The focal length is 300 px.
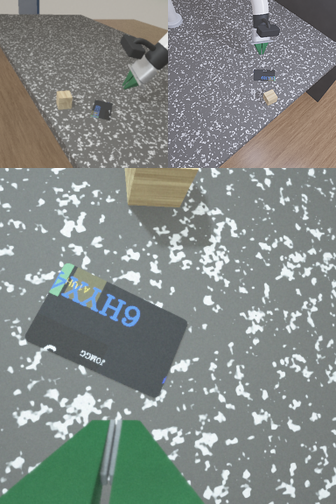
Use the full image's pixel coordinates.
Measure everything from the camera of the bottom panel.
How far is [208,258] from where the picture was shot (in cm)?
20.7

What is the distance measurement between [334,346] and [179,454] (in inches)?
5.37

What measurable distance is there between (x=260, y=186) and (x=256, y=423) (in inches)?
6.88

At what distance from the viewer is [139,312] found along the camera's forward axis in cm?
18.6

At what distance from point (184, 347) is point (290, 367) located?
77 mm

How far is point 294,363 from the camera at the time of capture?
0.688 ft

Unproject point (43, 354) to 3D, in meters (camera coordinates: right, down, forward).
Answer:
(-0.072, 0.011, 0.167)

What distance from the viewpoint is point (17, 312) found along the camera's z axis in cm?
16.7

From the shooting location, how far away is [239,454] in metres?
0.19

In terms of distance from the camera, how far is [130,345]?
0.18 metres

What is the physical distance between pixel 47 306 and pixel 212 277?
0.11 m

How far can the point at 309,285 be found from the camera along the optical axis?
0.23 meters

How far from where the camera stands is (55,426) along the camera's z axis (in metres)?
0.16

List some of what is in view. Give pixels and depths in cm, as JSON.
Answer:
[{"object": "card", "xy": [107, 330], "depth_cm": 17.9}]

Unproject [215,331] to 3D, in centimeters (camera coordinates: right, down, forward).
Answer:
(3.1, -0.3, 19.8)
